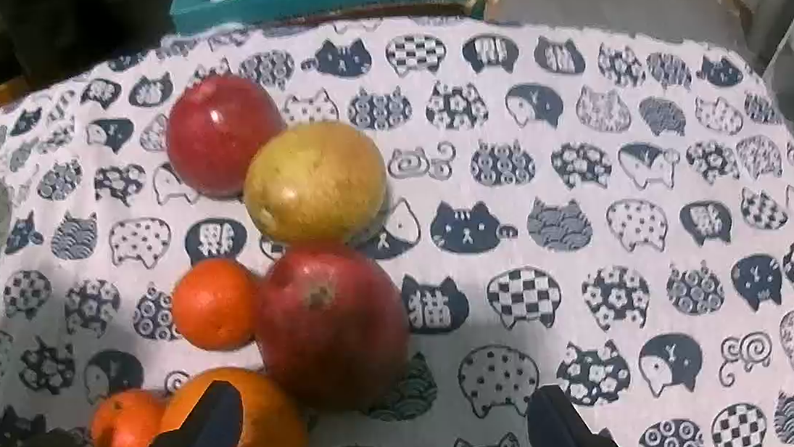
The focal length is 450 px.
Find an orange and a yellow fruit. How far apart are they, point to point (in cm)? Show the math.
Orange: at (214, 298), depth: about 19.7 cm
Yellow fruit: at (315, 183), depth: about 19.1 cm
Offset across the image: about 7.0 cm
Depth offset = 19.7 - 19.1 = 0.6 cm
Straight-line distance = sqrt(offset across the image^2 + depth offset^2) = sqrt(7.0^2 + 0.6^2) = 7.0 cm
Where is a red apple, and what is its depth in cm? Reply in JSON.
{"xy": [218, 125], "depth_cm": 21.5}
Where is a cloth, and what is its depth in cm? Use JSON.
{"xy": [609, 220], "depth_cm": 24.2}
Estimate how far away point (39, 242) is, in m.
0.237
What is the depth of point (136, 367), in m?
0.218
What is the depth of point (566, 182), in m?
0.254
